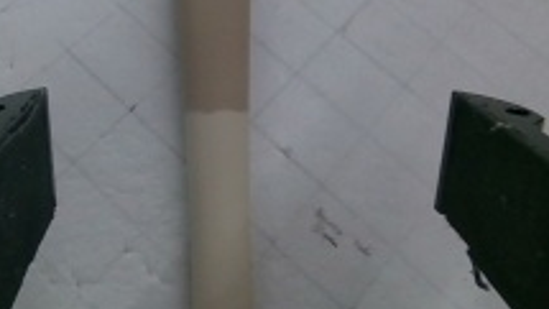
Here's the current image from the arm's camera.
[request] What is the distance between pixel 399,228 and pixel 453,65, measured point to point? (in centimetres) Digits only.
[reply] 5.2
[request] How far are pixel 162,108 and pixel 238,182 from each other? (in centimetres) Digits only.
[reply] 2.7
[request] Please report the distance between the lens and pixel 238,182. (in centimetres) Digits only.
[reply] 13.6
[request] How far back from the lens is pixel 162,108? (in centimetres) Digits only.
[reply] 13.9
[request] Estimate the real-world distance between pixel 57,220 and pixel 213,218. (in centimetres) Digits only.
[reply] 3.6
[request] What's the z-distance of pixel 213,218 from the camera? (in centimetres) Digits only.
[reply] 13.2
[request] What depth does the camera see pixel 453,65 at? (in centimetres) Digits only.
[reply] 16.4
